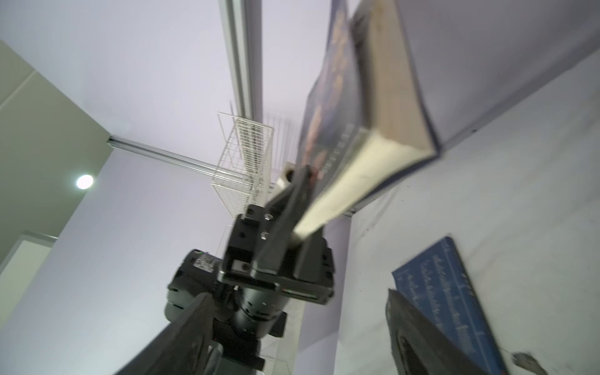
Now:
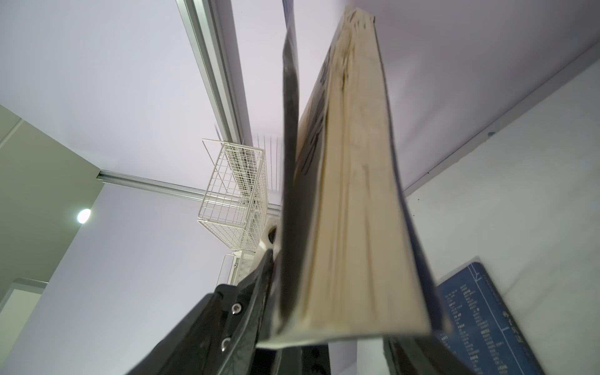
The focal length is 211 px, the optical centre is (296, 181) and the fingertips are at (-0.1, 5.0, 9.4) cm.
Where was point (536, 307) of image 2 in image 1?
[487, 268]
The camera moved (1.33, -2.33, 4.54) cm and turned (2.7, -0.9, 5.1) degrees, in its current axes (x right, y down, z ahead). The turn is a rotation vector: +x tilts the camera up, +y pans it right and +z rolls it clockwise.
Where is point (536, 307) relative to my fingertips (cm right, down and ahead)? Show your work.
Same point in image 1: (487, 268)
Lens distortion: small
With the camera's turn undone = (487, 268) rotated by (-2.7, 0.9, -5.1) degrees = (505, 263)
Parallax in y = 263 − 307 = -44 px
Pixels from centre = 263 − 181 = 82 px
Depth = (focal length × move down − pixels from centre × move ahead) / parallax = (211 × (-2.33) − 82 × 4.54) / (-44) = (-491.63 − 372.28) / (-44) = -863.91 / (-44) = 19.6 cm
Right of the camera ≈ 22.3 cm
Down from the camera ≈ 11.0 cm
From the fingertips = (right, down, depth) − fingertips = (22.3, 11.0, 19.6) − (-0.1, 5.0, 9.4) = (22.4, 6.0, 10.2) cm
Would closing now pinch that exact spot? no
